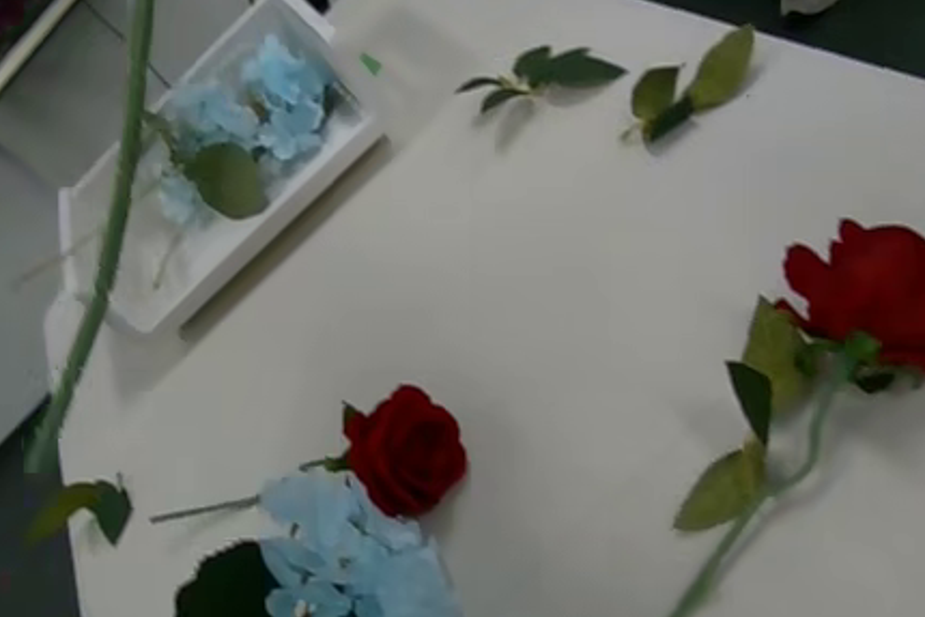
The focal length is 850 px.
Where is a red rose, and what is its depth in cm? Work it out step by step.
Pixel: (409, 452)
Opposite edges: (380, 403), (432, 507)
Apparent size = sqrt((432 - 380)^2 + (507 - 403)^2) = 116 px
Physical size ≈ 7.5 cm
Depth = focal length * physical size / apparent size = 850 * 7.5 / 116 = 55.0 cm
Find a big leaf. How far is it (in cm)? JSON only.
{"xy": [226, 600], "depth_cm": 42.5}
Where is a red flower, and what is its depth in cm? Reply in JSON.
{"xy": [900, 291], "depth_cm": 38.2}
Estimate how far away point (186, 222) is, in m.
1.020
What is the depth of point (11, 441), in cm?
293.1
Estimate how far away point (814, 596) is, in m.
0.396
